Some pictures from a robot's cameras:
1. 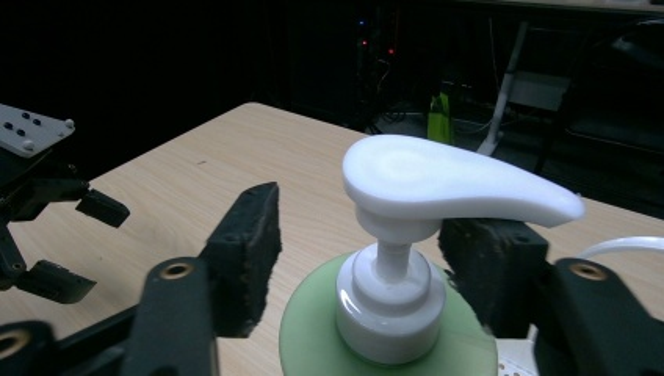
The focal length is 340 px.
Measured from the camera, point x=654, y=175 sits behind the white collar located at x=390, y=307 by 141 centimeters.
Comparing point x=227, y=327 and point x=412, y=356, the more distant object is point x=412, y=356.
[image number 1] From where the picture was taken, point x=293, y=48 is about 167 centimeters away.
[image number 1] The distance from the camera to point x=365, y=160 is 8 centimeters.
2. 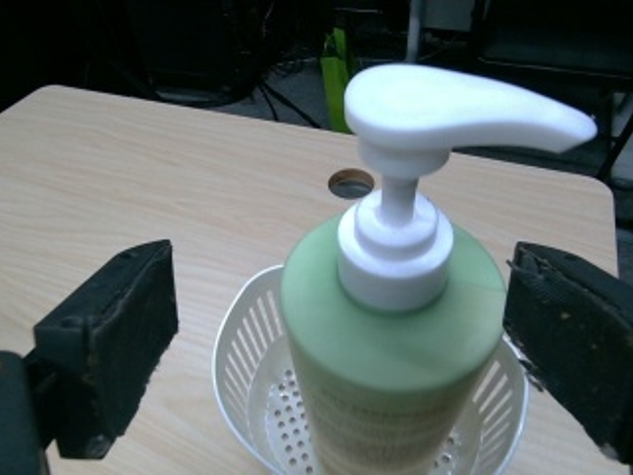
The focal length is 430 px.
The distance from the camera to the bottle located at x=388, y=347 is 12 centimeters.
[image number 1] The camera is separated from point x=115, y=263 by 39 centimeters.
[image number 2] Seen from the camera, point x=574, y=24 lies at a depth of 109 centimeters.
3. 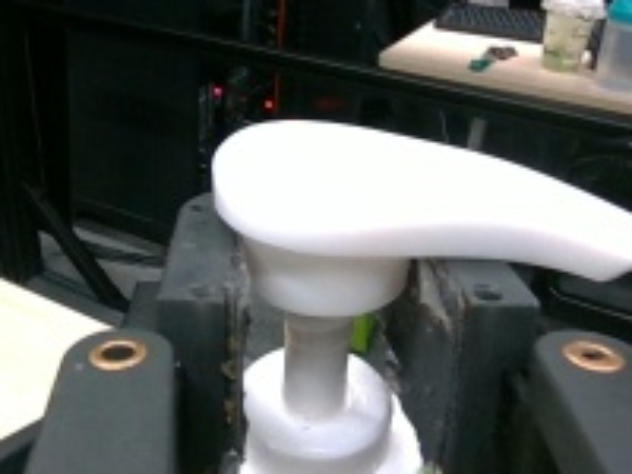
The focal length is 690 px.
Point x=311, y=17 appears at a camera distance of 207 centimeters.
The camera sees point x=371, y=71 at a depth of 114 centimeters.
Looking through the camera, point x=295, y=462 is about 10 centimeters away.
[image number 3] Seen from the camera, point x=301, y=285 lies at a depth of 9 centimeters.
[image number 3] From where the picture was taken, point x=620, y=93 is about 117 centimeters away.
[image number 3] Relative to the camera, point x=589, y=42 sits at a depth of 124 centimeters.
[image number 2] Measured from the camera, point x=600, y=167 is 139 centimeters away.
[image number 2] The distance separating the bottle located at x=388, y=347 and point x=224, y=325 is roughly 15 centimeters.
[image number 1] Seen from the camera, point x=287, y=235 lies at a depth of 42 centimeters.
